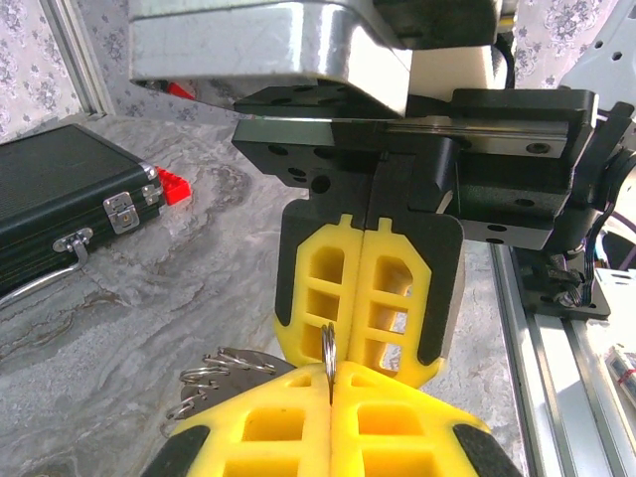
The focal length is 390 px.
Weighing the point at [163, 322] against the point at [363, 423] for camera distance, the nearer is the point at [363, 423].
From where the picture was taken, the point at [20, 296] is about 0.352 meters away.
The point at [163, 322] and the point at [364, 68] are 0.324 meters apart.
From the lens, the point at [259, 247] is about 0.410 meters away.
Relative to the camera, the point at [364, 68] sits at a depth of 0.061 meters.
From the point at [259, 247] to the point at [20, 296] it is 0.222 meters.
